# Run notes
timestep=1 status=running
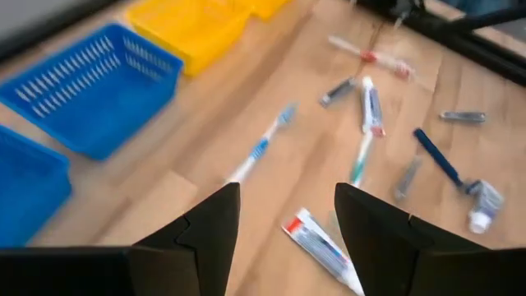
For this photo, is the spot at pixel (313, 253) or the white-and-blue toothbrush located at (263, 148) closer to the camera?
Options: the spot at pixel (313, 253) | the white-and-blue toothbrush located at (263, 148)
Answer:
the spot at pixel (313, 253)
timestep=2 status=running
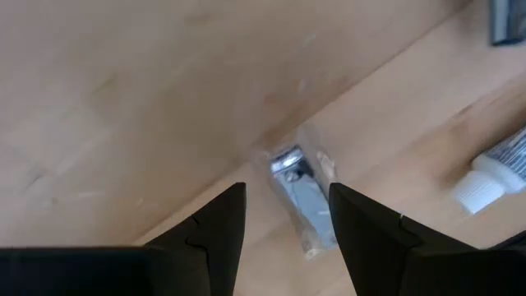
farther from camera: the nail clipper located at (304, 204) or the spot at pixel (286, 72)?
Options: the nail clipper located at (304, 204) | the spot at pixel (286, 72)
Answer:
the nail clipper located at (304, 204)
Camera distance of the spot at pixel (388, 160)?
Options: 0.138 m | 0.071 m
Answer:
0.138 m
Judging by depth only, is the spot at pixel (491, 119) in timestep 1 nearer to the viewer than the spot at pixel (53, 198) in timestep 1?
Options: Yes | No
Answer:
No
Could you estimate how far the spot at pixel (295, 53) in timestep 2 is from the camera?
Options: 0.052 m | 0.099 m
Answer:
0.099 m
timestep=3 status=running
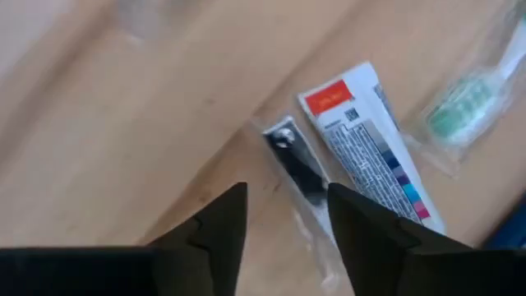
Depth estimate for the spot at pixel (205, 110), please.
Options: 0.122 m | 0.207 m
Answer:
0.122 m
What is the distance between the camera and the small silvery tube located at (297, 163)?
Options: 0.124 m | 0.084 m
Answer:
0.124 m
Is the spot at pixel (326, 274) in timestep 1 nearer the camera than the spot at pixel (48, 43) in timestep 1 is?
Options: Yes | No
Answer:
Yes
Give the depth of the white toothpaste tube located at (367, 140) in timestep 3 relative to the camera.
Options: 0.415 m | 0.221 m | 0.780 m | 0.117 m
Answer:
0.117 m
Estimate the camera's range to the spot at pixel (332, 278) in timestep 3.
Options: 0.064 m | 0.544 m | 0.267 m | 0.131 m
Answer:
0.131 m
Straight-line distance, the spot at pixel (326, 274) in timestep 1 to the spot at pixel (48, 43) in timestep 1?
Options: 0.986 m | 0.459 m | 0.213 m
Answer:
0.459 m
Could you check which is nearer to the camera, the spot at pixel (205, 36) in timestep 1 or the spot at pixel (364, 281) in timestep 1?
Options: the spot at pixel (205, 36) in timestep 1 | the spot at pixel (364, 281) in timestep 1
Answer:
the spot at pixel (364, 281) in timestep 1
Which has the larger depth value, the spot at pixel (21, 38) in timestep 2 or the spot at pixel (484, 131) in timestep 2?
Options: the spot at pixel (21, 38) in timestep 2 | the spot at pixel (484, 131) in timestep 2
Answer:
the spot at pixel (484, 131) in timestep 2
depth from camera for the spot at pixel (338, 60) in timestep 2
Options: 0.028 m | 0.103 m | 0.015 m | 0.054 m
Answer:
0.103 m
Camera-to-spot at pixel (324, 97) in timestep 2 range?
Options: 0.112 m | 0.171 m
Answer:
0.112 m
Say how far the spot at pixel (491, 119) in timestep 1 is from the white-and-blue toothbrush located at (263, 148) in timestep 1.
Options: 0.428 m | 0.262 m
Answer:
0.428 m
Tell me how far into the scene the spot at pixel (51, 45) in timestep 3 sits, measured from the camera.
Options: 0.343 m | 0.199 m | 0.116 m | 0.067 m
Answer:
0.116 m
